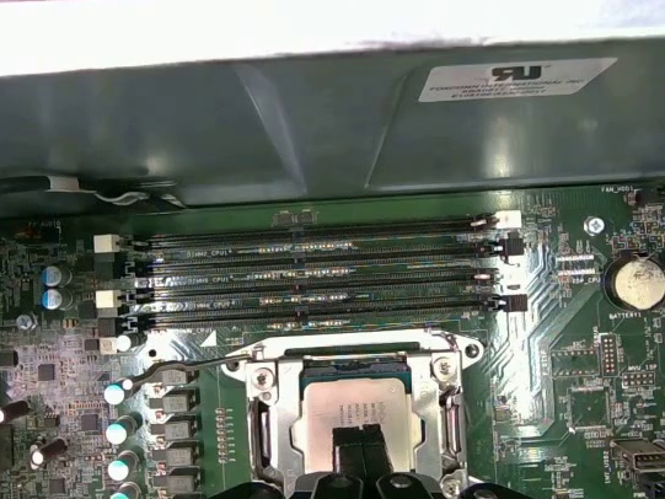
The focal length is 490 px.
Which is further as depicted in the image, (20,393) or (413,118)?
(20,393)

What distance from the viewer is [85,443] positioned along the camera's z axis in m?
0.190

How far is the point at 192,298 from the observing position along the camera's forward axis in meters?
0.191

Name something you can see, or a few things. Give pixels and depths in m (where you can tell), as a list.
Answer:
- green motherboard [554,375]: 0.191 m
- grey metal case wall [309,129]: 0.111 m
- large central window [355,406]

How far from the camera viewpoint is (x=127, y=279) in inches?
7.14

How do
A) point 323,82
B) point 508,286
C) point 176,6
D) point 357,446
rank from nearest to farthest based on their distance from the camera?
1. point 176,6
2. point 323,82
3. point 357,446
4. point 508,286

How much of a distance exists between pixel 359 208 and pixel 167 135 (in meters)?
0.093

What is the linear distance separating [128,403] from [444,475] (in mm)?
126

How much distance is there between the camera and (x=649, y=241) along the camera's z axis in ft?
0.636

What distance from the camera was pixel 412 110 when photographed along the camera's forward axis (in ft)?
0.327

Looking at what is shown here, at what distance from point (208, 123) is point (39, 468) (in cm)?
16.7

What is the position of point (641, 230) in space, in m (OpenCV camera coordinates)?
(0.123, -0.008, 0.194)

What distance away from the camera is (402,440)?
0.181 metres

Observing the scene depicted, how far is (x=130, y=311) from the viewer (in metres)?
0.182

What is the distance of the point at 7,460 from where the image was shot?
7.42 inches

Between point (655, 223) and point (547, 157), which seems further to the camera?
point (655, 223)

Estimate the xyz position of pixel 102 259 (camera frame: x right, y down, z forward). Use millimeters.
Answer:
(-84, 4, 177)

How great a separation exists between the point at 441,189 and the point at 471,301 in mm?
45
